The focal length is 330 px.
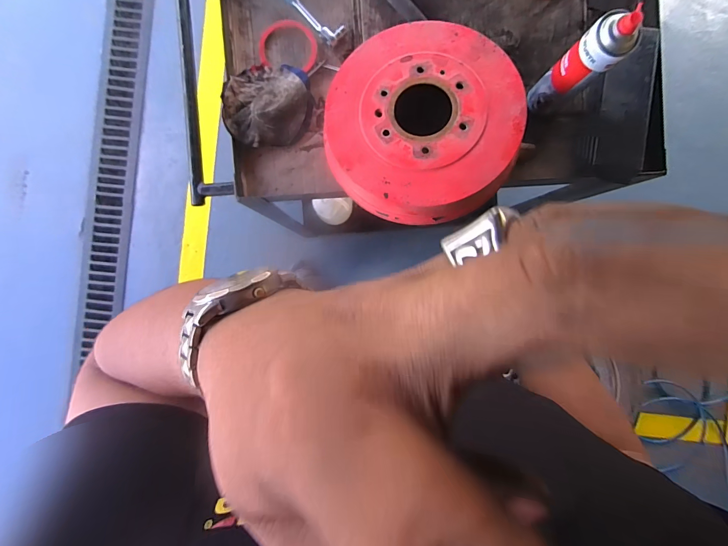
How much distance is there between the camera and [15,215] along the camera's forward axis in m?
1.477

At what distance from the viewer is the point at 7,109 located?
1445 mm

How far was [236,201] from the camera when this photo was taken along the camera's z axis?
0.614 meters

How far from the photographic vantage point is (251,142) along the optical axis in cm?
61.5

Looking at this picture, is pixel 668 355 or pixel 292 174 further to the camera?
pixel 668 355

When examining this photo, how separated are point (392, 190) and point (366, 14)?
1.267 ft

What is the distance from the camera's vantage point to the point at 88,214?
1.443 metres

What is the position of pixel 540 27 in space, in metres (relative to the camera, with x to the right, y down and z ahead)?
(0.342, -0.475, 0.640)

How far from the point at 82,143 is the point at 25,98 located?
24.1cm

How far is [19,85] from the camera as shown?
1.436m

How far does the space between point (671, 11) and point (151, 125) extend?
2337mm

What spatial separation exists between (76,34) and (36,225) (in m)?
0.890

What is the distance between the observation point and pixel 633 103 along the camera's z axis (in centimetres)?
56.6

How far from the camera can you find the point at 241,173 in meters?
0.633

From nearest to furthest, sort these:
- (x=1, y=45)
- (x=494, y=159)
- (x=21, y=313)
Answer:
(x=494, y=159)
(x=1, y=45)
(x=21, y=313)

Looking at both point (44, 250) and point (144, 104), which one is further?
point (44, 250)

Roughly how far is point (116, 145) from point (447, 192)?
5.408 feet

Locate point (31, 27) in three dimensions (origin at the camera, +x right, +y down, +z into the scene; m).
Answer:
(-1.434, -1.060, 1.426)

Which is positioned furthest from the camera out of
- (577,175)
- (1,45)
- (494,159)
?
(1,45)

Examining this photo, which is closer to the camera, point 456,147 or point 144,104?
point 456,147

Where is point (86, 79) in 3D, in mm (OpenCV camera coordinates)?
(-1292, -902, 1539)

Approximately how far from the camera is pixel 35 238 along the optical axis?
5.152 feet

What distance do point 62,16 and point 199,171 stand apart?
1581mm
